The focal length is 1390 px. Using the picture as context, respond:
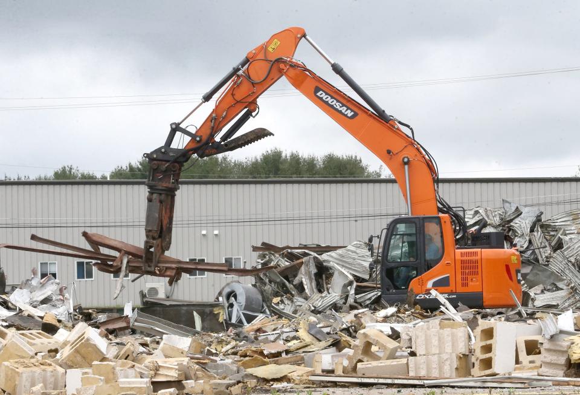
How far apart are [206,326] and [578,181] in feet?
119

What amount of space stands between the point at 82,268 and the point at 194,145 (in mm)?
32697

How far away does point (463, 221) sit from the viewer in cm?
2460

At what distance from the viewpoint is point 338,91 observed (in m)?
24.3

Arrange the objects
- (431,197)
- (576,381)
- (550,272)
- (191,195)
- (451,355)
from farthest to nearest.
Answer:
(191,195) → (550,272) → (431,197) → (451,355) → (576,381)

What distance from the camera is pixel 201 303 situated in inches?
1071

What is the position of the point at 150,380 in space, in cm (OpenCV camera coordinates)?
(-147, 193, 1472)

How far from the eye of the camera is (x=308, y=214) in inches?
2239

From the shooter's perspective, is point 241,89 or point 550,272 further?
point 550,272

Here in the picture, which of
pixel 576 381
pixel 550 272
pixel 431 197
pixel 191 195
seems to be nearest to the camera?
pixel 576 381

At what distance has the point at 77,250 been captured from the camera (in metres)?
23.3

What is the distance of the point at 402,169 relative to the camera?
2368cm

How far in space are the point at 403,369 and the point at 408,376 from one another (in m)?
0.82

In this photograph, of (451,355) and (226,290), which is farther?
(226,290)

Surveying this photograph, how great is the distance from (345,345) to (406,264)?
172 inches

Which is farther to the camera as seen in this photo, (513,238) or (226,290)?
(513,238)

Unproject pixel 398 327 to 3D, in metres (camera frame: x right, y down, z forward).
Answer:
(1.49, 1.79, 19.19)

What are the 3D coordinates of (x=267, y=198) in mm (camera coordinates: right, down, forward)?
(-900, 49, 56865)

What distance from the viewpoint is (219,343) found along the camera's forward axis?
21926 millimetres

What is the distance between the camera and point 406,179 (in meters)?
23.5

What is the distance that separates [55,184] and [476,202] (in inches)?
686

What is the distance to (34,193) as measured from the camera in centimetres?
5594

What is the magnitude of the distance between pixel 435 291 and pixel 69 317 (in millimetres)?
7354
